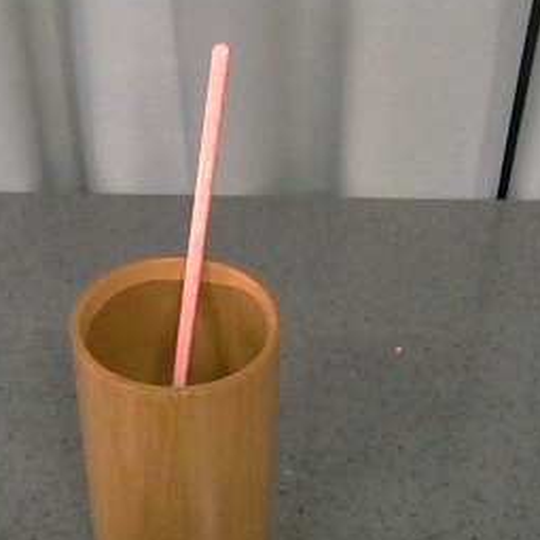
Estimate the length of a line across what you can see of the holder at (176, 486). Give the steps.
Real size: about 7.6 cm
Edges: (83, 434), (276, 434)
Size in the image = 276 - 83 = 193 px
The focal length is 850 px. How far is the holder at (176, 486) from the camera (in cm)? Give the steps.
Distance = focal length * real size / size in the image = 850 * 7.6 / 193 = 33.5 cm
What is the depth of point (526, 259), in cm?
57.6
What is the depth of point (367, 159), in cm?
63.7
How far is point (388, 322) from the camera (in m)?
0.522
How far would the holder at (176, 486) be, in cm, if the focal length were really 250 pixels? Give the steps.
Distance = focal length * real size / size in the image = 250 * 7.6 / 193 = 9.8 cm
